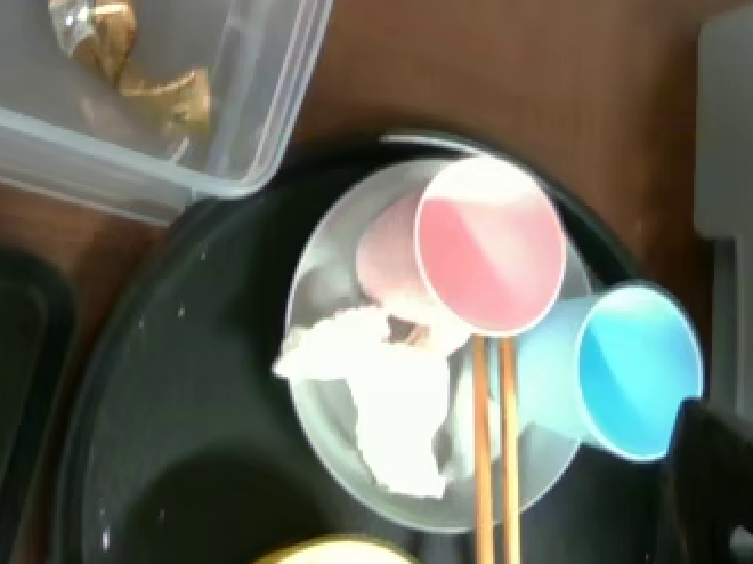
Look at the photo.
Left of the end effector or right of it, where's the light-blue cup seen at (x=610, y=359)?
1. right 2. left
1
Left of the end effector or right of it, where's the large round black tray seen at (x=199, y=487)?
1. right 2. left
2
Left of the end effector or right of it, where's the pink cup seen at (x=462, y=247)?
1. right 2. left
1
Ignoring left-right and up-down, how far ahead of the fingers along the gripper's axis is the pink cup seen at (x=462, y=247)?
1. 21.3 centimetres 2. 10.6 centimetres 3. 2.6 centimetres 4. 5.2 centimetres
1
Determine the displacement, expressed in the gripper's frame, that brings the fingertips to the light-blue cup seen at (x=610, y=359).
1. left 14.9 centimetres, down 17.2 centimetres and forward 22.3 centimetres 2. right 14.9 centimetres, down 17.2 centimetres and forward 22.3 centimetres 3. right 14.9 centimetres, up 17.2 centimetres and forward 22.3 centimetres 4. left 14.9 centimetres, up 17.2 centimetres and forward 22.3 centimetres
2
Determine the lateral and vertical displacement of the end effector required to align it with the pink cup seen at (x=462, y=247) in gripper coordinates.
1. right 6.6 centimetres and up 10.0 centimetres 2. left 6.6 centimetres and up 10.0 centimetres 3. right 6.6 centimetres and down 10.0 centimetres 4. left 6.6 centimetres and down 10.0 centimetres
3
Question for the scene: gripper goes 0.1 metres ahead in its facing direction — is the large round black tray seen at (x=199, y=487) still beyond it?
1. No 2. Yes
2
